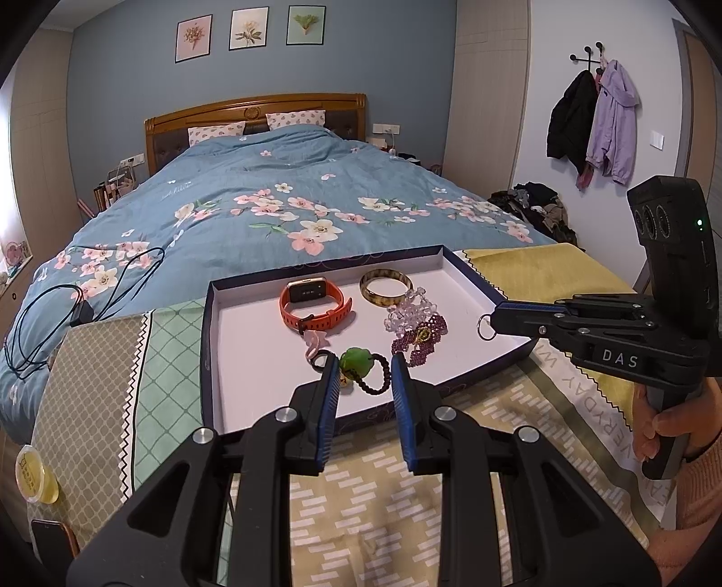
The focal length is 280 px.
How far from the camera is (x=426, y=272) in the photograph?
36.8 cm

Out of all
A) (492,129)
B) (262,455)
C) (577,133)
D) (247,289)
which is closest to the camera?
(262,455)

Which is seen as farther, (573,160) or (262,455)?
(573,160)

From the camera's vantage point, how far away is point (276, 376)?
22.1 cm

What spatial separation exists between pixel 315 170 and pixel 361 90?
1.339m

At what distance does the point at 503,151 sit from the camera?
1761 millimetres

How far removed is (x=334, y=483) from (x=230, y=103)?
2.331 meters

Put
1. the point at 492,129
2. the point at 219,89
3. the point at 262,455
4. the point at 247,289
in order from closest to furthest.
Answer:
the point at 262,455, the point at 247,289, the point at 219,89, the point at 492,129

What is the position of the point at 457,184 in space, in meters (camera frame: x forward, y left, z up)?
(2.397, -0.890, 1.003)

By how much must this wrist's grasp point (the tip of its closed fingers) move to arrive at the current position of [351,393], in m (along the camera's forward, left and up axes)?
(0.084, 0.010, -0.048)

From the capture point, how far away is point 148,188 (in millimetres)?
995

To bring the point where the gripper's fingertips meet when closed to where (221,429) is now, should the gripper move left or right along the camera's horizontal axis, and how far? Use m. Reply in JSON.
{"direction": "left", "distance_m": 0.106}

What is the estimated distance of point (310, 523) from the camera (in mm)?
127

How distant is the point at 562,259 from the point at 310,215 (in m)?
0.578

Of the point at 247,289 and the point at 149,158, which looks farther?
the point at 149,158

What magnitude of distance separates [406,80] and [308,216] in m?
2.171

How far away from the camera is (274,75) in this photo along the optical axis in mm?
1595

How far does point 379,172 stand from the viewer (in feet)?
3.920

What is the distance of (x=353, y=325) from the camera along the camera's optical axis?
277 mm

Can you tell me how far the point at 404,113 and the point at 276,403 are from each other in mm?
2586

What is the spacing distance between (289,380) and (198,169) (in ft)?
4.904

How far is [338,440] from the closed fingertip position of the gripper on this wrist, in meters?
0.091

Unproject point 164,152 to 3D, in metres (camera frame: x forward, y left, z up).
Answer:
(1.533, 1.534, 1.067)

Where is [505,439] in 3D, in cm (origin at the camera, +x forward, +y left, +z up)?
(7.0, -4.4, -4.6)

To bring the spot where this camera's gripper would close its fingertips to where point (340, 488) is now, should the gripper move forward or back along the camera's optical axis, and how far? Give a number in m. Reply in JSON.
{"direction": "forward", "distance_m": 0.020}

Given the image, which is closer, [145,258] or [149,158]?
[145,258]

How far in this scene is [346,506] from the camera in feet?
0.459
